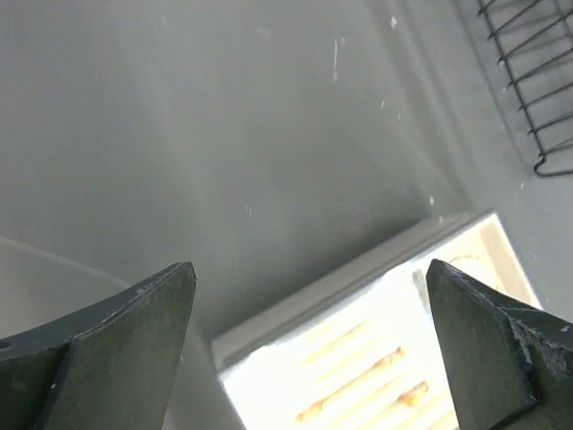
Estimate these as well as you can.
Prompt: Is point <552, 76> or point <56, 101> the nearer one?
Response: Going with point <56, 101>.

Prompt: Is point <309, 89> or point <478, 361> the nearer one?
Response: Going with point <478, 361>.

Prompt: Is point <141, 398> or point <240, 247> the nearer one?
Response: Going with point <141, 398>.

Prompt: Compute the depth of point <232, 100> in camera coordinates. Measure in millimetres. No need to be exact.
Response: The depth is 366 mm.

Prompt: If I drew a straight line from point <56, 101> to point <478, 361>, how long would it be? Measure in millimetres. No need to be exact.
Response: approx 356 mm

